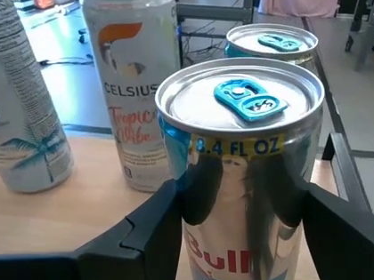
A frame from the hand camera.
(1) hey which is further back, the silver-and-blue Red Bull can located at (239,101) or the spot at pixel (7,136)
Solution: the spot at pixel (7,136)
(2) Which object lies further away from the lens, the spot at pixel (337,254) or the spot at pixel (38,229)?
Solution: the spot at pixel (38,229)
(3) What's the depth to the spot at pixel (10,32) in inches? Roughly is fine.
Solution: around 8 inches
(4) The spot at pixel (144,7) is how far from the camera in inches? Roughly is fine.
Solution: around 7 inches
